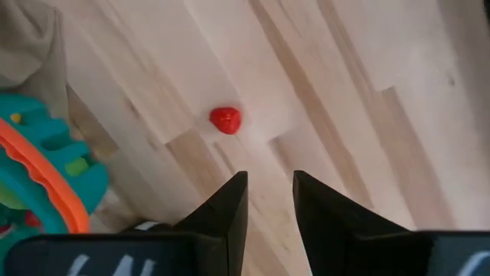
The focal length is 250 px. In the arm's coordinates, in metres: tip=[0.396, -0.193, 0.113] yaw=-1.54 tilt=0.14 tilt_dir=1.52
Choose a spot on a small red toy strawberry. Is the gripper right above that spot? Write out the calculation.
Small red toy strawberry: at (226, 119)
Going straight down, the gripper lands at: (280, 114)
Error right in the image ≈ -0.043 m
Error up in the image ≈ -0.001 m
Image right, in the arm's axes = (cos(yaw), sin(yaw)) = (cos(-1.54), sin(-1.54)) = (0.031, -1.000)
Image up, in the arm's axes = (-sin(yaw), cos(yaw)) = (1.000, 0.031)
Move = error right * image right + error up * image up = -0.043 * (0.031, -1.000) + (-0.001) * (1.000, 0.031) = (-0.002, 0.043) m
New position = tip + move = (0.396, -0.193) + (-0.002, 0.043) = (0.394, -0.150) m
Distance to move = sqrt((-0.002)^2 + 0.043^2) = 0.043 m
Lined up (within 0.02 m)? 0.043 >= 0.02, so no
